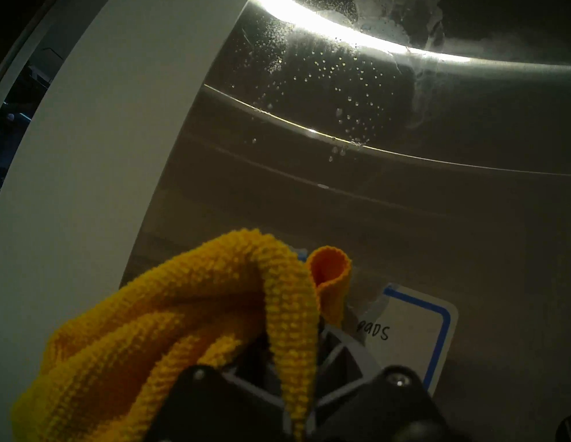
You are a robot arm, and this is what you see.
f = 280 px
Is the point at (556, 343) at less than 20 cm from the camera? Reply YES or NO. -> YES.
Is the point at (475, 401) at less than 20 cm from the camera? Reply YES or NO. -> YES.
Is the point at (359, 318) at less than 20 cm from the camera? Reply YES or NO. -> YES.
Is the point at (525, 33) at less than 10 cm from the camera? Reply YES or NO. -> NO.
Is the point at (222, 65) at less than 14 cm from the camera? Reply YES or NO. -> NO.
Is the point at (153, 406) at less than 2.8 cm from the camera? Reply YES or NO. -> NO.
